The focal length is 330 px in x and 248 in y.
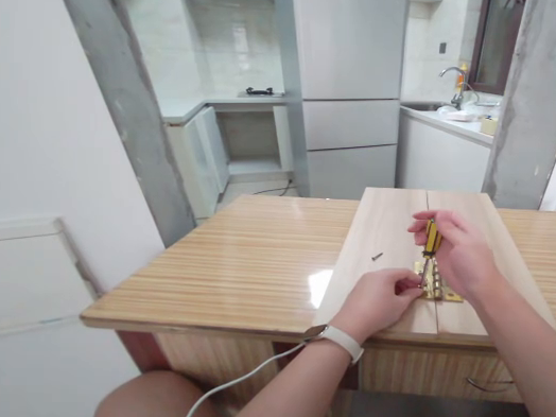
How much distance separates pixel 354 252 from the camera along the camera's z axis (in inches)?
23.99

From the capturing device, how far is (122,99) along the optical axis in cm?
64.7

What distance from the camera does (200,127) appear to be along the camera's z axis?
2.115 m

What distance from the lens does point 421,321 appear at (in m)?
0.435

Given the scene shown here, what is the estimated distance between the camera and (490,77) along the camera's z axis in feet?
5.840

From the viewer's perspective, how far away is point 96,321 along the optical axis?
2.054ft

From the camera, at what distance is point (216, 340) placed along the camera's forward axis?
1.907 ft

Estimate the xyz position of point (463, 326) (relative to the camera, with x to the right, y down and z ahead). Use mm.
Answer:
(242, 214, 413)

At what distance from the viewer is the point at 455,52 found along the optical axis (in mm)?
1892

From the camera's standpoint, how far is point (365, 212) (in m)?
0.762

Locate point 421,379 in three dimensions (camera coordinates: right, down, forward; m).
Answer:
(0.211, 0.341, 0.486)

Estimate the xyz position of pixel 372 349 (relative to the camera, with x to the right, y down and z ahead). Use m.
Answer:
(0.132, 0.264, 0.474)
